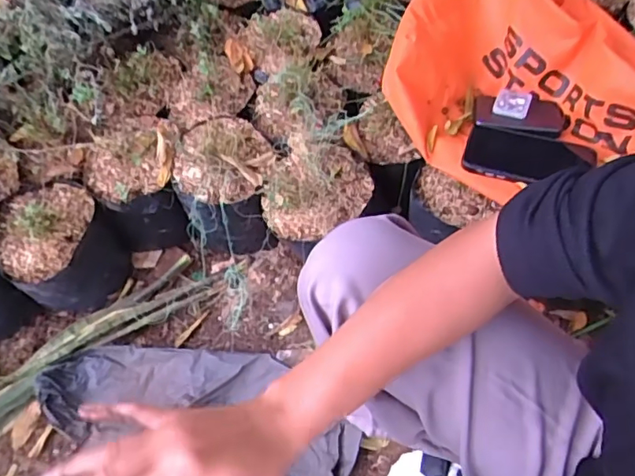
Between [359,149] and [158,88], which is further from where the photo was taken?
[158,88]

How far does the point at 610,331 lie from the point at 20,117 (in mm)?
831

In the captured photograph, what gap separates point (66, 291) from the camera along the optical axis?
781 mm

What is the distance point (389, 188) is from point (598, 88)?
0.961 ft

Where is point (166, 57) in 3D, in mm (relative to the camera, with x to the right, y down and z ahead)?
(-257, -309, 930)

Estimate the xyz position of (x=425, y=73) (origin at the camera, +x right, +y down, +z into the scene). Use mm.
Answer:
(135, -207, 675)

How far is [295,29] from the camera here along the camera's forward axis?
86.8 centimetres

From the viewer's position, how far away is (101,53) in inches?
34.25

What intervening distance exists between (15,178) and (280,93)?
0.424m

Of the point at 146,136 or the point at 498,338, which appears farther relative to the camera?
the point at 146,136

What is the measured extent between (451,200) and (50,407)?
0.620 m

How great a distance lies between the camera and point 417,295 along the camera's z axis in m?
0.373

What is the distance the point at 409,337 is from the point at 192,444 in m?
0.157

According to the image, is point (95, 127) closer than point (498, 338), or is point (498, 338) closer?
point (498, 338)

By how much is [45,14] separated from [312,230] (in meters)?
0.526

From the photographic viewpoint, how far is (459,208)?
0.667 metres

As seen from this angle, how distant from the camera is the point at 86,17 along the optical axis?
0.841m

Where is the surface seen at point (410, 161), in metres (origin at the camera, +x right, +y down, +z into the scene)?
(0.127, -0.104, 0.732)

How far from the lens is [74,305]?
2.713 ft

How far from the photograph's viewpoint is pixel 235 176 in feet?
2.477

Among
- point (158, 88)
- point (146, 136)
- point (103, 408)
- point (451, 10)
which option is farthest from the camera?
point (158, 88)

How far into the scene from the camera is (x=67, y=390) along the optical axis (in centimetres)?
76.5

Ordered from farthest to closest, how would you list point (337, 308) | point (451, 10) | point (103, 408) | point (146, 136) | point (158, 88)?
point (158, 88) > point (146, 136) > point (451, 10) > point (337, 308) > point (103, 408)
